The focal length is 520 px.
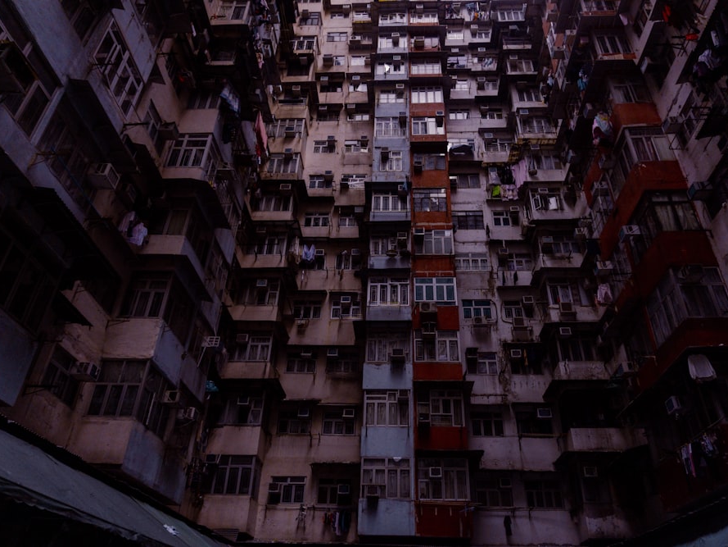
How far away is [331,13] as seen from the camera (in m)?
39.2

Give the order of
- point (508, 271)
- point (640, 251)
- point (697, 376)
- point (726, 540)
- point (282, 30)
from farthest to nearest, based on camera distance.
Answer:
point (282, 30) > point (508, 271) > point (640, 251) > point (697, 376) > point (726, 540)

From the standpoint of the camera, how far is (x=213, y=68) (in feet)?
75.0

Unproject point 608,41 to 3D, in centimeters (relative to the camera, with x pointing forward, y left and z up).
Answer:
(2416, -1156, 1094)

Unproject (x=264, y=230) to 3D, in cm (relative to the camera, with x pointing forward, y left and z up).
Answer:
(2665, 512, 218)

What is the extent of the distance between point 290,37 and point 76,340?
998 inches

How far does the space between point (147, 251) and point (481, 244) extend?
55.4 feet

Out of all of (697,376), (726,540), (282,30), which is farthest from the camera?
(282,30)

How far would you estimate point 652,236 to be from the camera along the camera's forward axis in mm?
18759

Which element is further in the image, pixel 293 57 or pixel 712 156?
pixel 293 57

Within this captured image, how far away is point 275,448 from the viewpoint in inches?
898

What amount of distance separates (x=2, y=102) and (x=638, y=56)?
23548 mm

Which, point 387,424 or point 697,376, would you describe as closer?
point 697,376

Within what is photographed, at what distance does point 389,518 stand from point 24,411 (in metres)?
12.8

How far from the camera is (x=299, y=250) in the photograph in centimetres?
2699

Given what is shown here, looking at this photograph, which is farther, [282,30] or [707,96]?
[282,30]

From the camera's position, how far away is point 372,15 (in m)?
36.0

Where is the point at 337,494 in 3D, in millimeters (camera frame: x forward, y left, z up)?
(21481, 1081, -9141)

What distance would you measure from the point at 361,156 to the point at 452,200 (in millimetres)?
6124

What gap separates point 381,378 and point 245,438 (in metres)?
6.24

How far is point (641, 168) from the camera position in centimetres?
1965

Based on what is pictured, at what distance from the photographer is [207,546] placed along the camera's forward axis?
48.8 feet

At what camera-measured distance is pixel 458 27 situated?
3792cm
